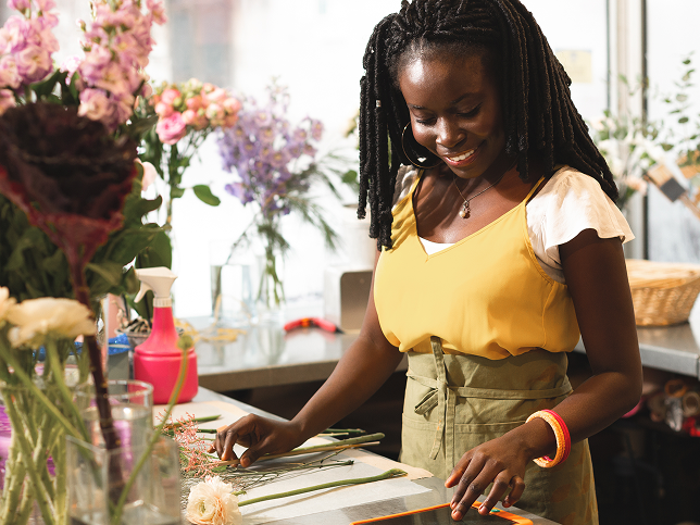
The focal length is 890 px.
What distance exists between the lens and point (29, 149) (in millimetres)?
557

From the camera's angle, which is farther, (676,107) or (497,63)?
(676,107)

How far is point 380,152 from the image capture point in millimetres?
1450

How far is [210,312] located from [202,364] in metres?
0.82

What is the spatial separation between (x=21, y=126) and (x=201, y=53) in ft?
7.30

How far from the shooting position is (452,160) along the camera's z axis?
4.10 feet

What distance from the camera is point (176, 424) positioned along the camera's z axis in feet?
4.13

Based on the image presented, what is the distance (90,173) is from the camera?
56 cm

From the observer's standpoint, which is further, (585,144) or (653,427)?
(653,427)

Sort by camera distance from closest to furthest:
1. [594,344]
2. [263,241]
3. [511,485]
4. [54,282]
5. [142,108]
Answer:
[54,282] < [511,485] < [594,344] < [142,108] < [263,241]

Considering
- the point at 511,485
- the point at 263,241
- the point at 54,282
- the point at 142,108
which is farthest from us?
the point at 263,241

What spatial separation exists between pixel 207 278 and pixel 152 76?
641 mm

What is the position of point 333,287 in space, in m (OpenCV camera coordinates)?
(-0.05, 0.07, 2.40)

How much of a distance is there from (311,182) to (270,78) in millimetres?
422

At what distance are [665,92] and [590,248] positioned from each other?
227 centimetres

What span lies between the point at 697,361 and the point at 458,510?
115cm

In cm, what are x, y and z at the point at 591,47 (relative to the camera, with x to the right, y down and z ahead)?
(88, -79, 329)

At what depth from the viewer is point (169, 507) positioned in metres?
0.65

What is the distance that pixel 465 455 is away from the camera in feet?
3.31

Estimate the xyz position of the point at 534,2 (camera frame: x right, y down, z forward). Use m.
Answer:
(0.66, -0.93, 3.20)

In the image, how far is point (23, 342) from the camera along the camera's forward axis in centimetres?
61

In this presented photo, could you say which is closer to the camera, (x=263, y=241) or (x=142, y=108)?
(x=142, y=108)

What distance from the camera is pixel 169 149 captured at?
2332mm
